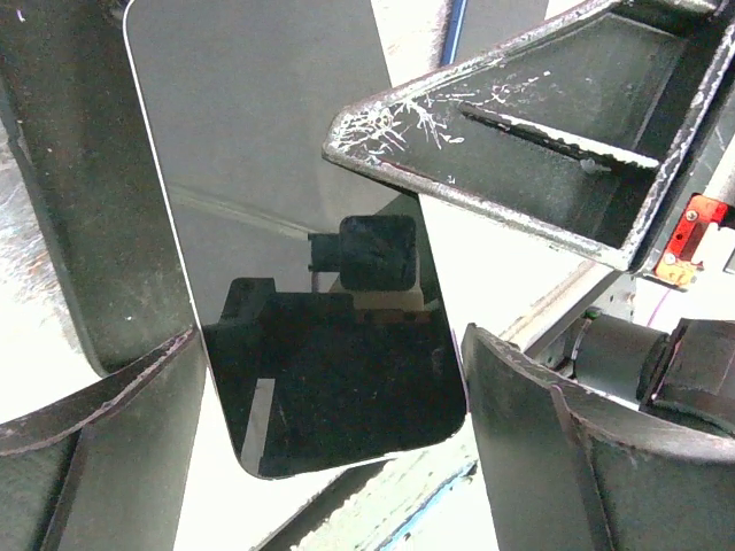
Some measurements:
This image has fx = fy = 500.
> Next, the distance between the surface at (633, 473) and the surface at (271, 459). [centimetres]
9.4 cm
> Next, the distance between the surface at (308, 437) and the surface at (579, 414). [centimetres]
7.4 cm
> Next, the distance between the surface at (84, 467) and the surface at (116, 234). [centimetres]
12.4 cm
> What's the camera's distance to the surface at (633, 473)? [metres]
0.063 m
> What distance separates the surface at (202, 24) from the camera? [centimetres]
13.5 cm
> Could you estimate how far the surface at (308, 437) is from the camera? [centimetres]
13.4 cm
